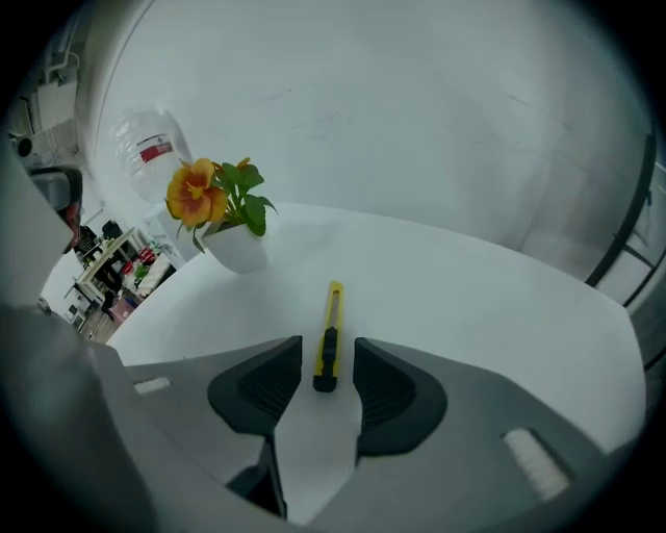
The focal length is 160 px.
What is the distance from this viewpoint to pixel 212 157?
50.5 cm

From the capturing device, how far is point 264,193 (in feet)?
1.93

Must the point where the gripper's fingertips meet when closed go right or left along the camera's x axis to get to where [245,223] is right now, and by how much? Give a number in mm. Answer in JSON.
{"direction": "left", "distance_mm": 85}

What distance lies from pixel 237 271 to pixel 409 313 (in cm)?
21.5

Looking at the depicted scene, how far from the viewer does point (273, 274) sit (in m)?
0.20

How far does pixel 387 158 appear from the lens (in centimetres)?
40.5

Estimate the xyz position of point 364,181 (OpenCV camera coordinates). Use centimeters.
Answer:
(10.8, -26.8, 47.5)

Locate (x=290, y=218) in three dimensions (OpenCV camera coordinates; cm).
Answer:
(-8.3, -9.3, 30.8)

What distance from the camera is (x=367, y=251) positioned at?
8.21 inches

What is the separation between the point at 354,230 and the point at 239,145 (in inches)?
23.03

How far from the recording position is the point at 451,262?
0.573ft

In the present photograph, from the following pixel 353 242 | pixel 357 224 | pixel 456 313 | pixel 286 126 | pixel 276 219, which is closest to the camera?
pixel 456 313

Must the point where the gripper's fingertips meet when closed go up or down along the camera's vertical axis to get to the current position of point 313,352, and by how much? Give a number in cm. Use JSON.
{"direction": "down", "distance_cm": 2.3}

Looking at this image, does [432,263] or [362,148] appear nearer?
[432,263]

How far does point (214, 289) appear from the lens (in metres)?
0.19

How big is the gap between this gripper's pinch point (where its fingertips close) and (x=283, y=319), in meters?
0.06

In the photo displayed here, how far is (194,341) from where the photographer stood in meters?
0.14

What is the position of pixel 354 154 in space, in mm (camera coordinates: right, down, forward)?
(69, -333, 422)

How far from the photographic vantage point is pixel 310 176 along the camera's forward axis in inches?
19.84

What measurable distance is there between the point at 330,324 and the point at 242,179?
6.66 inches

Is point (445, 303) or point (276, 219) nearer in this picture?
point (445, 303)

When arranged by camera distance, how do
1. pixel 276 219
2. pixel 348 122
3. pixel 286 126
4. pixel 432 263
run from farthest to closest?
pixel 286 126 → pixel 348 122 → pixel 276 219 → pixel 432 263

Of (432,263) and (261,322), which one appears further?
(432,263)

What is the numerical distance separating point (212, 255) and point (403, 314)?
316 millimetres

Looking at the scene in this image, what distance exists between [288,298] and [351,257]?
0.304 feet

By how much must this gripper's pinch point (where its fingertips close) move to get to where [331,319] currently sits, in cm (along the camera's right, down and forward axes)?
(0.7, -0.1, 3.7)

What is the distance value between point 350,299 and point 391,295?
0.04m
